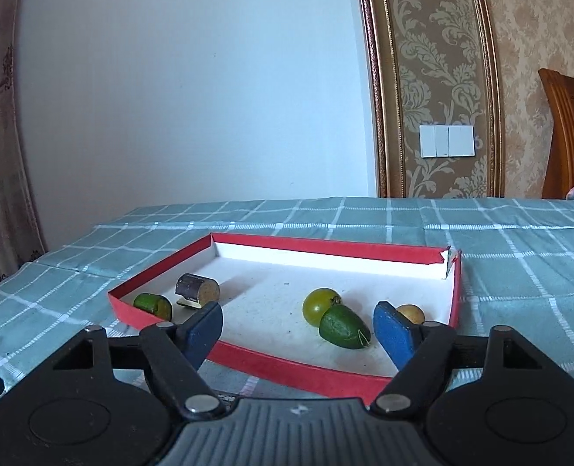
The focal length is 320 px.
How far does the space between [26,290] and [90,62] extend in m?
0.81

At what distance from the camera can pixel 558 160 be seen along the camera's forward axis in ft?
2.44

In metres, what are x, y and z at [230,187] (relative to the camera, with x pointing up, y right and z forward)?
(0.132, -0.165, 0.944)

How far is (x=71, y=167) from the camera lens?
3.051 feet

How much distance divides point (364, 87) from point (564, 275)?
0.70 m

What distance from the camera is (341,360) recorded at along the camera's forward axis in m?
0.23

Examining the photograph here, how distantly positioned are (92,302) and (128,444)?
14.85 inches

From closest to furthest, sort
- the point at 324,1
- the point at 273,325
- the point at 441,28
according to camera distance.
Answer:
the point at 273,325 < the point at 441,28 < the point at 324,1

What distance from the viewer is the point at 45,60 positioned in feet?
2.65

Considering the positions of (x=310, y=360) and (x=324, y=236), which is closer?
(x=310, y=360)

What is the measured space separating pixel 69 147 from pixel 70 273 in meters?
0.72

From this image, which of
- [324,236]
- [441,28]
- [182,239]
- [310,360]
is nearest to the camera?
[310,360]

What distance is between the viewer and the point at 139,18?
778 millimetres

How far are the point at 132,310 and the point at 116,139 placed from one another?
0.83 meters

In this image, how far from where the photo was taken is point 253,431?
0.05 meters

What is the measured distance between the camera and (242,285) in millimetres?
359

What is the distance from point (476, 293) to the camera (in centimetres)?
28.1

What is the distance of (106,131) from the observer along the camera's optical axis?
896 mm

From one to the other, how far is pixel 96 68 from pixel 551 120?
1.53 metres

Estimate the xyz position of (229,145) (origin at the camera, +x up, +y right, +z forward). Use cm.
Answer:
(25.0, -16.7, 90.4)

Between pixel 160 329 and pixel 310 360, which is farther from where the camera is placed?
pixel 310 360

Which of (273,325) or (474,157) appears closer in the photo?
(273,325)

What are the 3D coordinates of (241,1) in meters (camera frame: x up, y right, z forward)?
(0.666, -0.138, 0.759)
